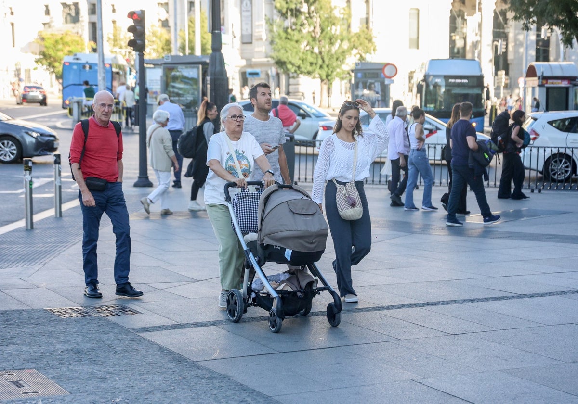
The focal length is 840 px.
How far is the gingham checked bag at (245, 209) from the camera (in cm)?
658.6
